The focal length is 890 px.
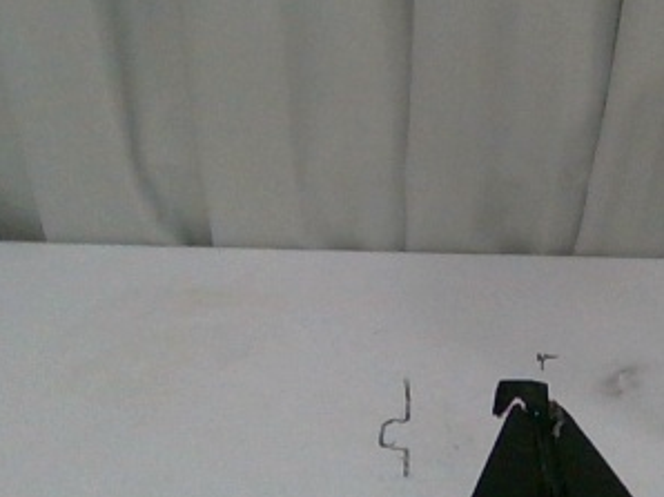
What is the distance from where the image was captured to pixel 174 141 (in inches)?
22.69

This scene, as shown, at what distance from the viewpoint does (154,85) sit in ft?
1.816

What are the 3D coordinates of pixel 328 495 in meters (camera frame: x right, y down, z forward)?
(-0.001, 0.119, 0.435)

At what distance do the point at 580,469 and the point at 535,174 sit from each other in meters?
0.487

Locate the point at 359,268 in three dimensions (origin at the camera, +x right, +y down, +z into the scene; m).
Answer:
(0.020, 0.013, 0.593)

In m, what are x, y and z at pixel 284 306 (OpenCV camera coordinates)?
(-0.028, 0.036, 0.562)

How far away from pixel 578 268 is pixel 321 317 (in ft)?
0.571

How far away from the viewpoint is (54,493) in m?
0.448

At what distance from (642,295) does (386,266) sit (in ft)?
0.549

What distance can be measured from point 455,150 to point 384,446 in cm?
19.2

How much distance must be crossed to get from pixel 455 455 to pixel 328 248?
7.97 inches

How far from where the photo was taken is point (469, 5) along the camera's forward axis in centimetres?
49.1

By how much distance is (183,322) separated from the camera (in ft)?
1.820

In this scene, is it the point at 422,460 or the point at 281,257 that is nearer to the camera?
the point at 422,460

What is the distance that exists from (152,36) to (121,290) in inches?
6.35

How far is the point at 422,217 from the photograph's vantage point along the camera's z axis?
1.914 feet

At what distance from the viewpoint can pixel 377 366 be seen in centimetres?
51.2

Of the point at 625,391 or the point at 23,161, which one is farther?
the point at 23,161

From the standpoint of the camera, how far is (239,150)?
0.565 meters

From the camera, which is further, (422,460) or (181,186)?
(181,186)

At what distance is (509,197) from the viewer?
1.860 ft
